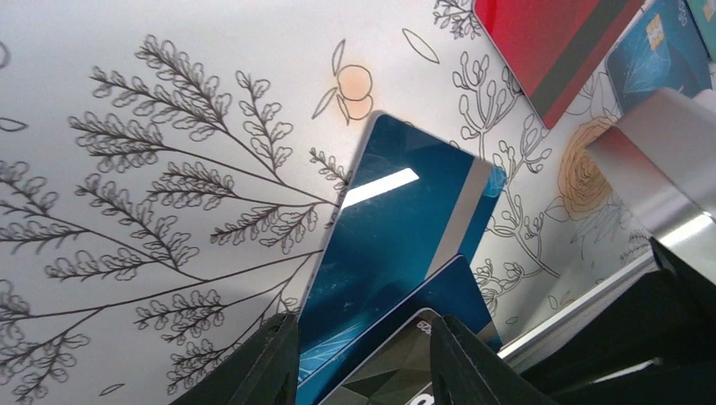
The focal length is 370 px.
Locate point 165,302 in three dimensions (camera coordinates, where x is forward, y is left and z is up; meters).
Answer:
(0.084, 0.045, -0.024)

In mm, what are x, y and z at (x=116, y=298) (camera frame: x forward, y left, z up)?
(80, 54, -21)

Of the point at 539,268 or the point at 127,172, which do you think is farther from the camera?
the point at 539,268

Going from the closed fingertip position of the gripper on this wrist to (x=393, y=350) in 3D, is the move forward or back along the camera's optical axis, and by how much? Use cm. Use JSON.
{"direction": "forward", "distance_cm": 2.2}

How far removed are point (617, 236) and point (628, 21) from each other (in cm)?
9.0

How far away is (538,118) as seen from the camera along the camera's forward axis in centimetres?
12.3

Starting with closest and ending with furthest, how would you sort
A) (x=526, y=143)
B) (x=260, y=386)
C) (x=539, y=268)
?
(x=260, y=386), (x=526, y=143), (x=539, y=268)

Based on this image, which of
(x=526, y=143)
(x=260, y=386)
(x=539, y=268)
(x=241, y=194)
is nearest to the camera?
(x=260, y=386)

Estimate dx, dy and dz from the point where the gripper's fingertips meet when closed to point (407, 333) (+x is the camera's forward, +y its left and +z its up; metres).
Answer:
(0.023, -0.014, -0.008)

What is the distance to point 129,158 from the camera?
0.074 metres

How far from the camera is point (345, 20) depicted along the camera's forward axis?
0.282 ft

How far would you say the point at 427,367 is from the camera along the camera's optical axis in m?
0.123

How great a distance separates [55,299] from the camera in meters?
0.074

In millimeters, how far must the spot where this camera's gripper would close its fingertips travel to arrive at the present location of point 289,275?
25

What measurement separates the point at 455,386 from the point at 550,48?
0.345ft

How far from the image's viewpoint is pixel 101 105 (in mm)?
69

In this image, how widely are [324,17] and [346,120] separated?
0.079 ft

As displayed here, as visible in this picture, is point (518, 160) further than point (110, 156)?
Yes

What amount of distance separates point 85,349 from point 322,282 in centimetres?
5.6

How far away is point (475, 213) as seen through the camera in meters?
0.121

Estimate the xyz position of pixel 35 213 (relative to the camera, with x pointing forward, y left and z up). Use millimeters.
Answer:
(69, 62, -2)

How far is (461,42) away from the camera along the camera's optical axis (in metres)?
0.101

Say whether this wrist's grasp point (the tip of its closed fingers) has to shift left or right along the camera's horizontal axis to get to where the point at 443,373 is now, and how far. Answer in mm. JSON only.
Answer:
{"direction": "right", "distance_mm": 17}

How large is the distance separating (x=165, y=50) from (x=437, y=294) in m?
0.102

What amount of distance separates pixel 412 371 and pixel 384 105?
0.285 ft

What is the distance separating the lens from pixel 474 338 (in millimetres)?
75

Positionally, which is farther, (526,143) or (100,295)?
(526,143)
